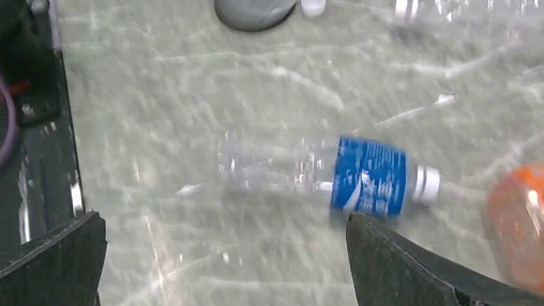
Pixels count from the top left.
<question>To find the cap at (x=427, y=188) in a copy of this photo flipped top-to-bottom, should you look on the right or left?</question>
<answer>right</answer>
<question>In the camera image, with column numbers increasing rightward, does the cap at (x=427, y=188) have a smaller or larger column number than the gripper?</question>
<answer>larger</answer>
